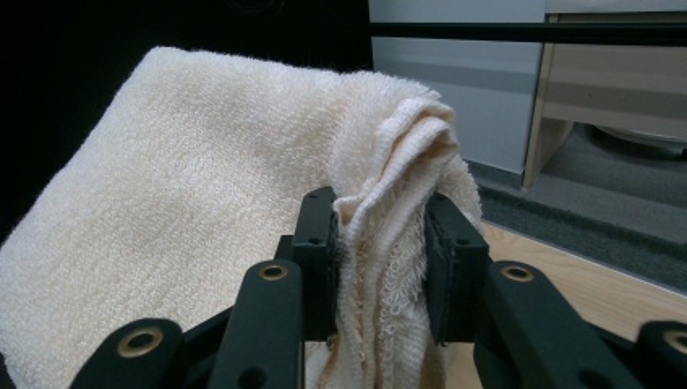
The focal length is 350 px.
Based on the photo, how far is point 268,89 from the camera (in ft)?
0.423

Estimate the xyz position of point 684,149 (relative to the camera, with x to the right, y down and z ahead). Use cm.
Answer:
(143.6, -18.5, 147.3)

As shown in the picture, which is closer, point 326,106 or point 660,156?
point 326,106

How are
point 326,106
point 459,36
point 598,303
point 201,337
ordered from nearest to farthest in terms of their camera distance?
point 201,337 → point 326,106 → point 598,303 → point 459,36

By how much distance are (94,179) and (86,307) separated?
2.17 inches

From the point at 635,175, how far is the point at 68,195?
181.1 centimetres

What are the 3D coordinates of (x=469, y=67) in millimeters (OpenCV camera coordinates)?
(471, -474, 1311)

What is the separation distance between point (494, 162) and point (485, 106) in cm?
25.6

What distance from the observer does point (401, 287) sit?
0.086m

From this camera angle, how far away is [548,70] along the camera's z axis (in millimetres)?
1186

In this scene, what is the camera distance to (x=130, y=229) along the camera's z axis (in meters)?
0.139

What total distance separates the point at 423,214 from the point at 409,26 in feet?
3.955

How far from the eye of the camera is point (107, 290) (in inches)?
5.04

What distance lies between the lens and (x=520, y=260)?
438mm

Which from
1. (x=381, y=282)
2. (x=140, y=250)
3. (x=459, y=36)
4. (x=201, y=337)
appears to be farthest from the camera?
(x=459, y=36)

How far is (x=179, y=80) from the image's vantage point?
0.148m

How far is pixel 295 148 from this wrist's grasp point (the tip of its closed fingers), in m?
0.034

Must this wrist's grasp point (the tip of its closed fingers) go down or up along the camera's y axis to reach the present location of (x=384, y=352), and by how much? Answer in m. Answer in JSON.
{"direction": "down", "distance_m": 0.032}

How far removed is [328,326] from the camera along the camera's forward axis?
0.262 feet

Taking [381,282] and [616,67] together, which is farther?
[616,67]

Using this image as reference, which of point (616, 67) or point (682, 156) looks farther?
point (682, 156)

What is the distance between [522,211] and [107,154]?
1.466m

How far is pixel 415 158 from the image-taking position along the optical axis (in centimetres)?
8.9

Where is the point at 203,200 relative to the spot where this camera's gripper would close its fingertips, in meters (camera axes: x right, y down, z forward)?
(-0.064, -0.004, 0.026)

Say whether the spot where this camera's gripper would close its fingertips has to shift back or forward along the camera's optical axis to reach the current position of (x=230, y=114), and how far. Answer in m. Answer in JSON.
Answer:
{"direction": "forward", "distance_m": 0.025}

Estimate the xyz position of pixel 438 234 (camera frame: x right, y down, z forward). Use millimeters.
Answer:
(22, 9, 82)

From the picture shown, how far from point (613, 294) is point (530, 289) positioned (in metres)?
0.421
